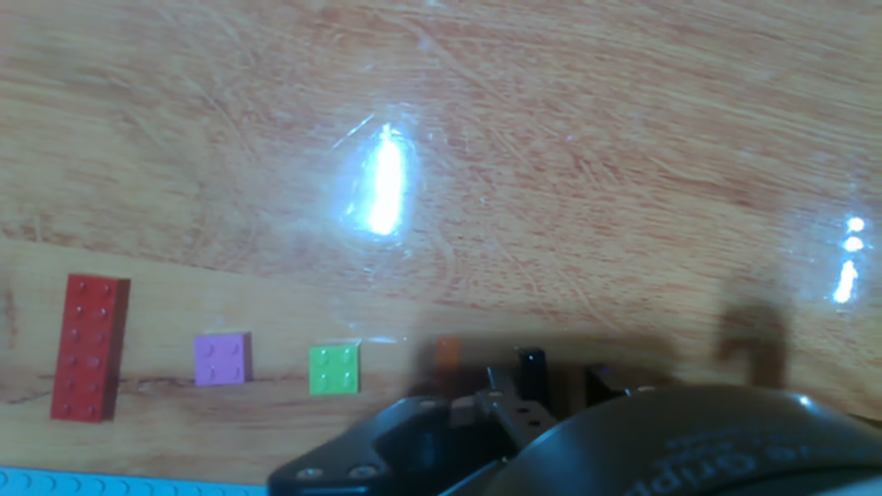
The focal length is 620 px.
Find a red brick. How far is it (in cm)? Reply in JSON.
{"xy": [90, 347], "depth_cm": 20.7}
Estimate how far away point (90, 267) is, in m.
0.216
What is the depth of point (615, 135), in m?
0.229
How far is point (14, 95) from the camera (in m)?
0.216
